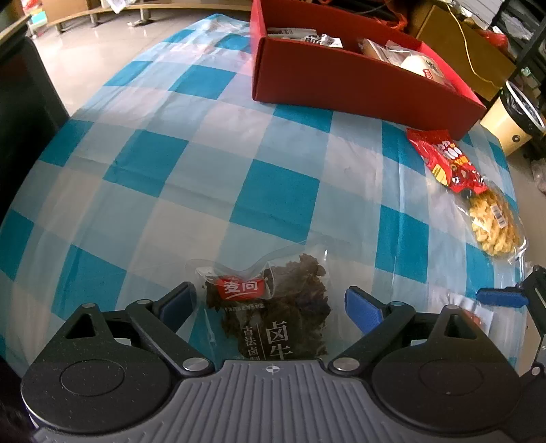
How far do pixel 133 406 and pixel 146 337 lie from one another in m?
0.033

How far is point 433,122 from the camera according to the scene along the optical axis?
0.243 meters

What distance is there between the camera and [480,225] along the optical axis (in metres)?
0.201

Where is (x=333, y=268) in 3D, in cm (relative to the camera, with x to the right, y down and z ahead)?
(4.3, 2.6, 17.5)

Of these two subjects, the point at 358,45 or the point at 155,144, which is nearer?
the point at 155,144

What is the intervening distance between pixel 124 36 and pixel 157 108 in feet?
3.401

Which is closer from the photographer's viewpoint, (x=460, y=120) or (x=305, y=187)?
(x=305, y=187)

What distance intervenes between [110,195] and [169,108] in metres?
0.100

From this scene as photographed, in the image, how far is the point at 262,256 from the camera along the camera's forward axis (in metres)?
0.170

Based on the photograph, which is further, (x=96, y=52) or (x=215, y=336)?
(x=96, y=52)

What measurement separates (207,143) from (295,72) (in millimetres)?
99

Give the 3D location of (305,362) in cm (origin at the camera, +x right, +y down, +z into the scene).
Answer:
(0.9, 3.6, 6.2)

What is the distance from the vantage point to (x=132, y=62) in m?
0.235

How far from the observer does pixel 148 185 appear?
0.577 ft

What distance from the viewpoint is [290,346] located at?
129mm

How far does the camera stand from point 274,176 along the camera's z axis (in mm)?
194

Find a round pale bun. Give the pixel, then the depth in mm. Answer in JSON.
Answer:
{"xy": [421, 66], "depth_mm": 212}

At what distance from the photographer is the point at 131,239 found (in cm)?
16.1
